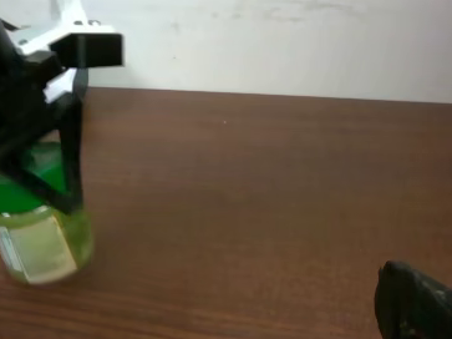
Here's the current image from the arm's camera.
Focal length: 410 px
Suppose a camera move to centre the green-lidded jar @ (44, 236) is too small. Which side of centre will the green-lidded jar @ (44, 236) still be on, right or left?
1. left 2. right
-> 1
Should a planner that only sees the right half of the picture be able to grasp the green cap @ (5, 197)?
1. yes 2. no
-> 2
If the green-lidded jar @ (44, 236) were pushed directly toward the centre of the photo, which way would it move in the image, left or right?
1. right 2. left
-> 1
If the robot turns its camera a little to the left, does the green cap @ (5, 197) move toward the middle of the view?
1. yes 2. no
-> 1
